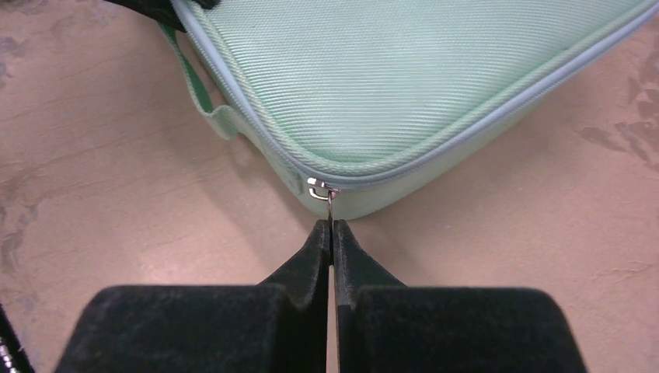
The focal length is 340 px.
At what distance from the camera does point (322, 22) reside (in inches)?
5.91

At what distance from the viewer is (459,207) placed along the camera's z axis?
8.67 inches

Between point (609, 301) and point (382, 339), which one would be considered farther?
point (609, 301)

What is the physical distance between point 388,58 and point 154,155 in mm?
167

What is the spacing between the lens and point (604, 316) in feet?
0.667

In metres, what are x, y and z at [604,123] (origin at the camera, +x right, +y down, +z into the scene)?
(0.195, -0.050, 0.242)

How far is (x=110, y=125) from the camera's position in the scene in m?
0.228

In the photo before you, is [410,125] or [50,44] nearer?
[410,125]

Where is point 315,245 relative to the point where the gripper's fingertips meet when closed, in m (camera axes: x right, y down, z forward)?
(-0.005, 0.002, -0.041)

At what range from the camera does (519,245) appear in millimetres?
214

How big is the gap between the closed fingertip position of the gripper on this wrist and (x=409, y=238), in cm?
8.1

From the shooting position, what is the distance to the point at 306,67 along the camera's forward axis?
142 mm

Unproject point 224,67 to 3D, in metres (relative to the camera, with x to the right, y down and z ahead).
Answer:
(-0.048, -0.053, 0.144)

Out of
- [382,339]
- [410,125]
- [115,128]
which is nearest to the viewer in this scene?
[382,339]

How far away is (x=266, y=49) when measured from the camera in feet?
0.479

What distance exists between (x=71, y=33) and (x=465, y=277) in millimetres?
328

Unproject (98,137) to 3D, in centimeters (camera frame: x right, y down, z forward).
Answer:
(-16.0, -3.7, 22.5)

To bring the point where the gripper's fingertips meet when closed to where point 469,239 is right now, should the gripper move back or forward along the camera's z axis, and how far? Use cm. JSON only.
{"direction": "forward", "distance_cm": 6.5}

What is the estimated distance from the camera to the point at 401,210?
21.8 cm

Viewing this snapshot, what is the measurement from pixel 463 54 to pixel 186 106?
0.599ft

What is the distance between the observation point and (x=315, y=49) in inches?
5.72

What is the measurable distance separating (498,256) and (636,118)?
6.07 inches

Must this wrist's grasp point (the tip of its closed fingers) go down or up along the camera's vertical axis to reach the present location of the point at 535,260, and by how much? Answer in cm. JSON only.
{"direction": "down", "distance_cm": 2.8}

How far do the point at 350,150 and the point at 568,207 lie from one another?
0.177 meters

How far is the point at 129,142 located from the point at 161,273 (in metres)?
0.092

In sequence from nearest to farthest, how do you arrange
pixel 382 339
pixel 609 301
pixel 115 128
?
pixel 382 339 < pixel 609 301 < pixel 115 128
